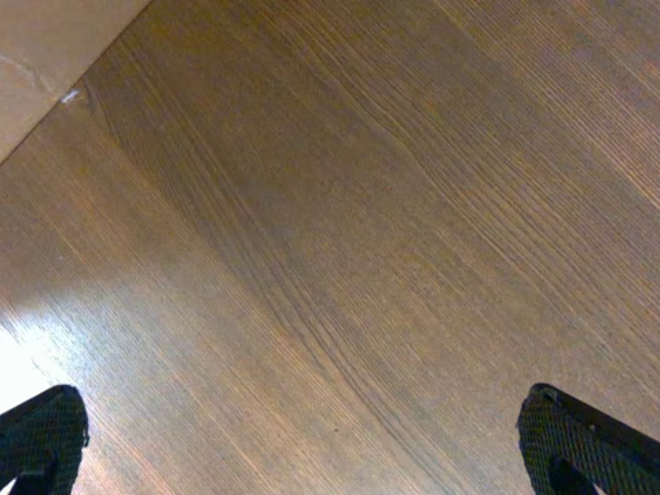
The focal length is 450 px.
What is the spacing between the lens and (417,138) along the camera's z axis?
370 millimetres

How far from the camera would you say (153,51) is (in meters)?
0.40

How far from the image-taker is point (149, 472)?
0.39m

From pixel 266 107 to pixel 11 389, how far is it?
354 millimetres

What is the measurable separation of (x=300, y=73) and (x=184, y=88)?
105 mm

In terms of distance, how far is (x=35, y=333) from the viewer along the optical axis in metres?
0.40

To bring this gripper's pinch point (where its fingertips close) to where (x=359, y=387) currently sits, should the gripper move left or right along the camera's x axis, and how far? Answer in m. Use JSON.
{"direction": "right", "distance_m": 0.029}

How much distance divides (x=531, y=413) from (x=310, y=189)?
30.2 centimetres

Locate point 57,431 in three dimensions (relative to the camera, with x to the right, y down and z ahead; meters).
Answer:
(-0.052, 0.035, 0.082)

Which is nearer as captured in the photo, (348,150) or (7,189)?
(348,150)

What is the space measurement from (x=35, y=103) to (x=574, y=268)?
48.1cm

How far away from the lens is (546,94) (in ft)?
1.18

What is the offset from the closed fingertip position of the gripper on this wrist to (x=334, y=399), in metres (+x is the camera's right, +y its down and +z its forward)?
(0.009, 0.092, 0.275)

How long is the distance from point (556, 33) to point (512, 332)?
24.0 centimetres

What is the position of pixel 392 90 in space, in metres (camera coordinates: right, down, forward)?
(0.051, -0.131, 0.373)

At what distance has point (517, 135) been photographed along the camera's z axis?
1.187ft

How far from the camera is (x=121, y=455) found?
1.272ft

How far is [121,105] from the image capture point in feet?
1.31

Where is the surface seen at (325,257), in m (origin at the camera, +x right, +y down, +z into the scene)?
(-0.005, 0.009, 0.374)

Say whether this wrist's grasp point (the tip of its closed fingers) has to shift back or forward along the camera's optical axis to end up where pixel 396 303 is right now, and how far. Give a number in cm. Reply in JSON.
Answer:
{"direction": "forward", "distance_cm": 27.2}

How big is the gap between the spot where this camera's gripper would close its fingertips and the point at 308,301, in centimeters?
28.0

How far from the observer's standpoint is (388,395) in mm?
365

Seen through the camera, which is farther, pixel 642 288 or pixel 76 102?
pixel 76 102

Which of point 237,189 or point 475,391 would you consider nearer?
point 475,391

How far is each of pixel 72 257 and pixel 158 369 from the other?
0.13 metres
